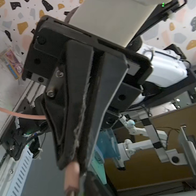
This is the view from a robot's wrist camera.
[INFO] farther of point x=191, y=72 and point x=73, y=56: point x=191, y=72
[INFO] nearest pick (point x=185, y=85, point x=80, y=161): point x=80, y=161
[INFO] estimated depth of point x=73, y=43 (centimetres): 13.2
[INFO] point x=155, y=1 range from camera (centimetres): 12.2
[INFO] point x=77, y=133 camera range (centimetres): 10.6
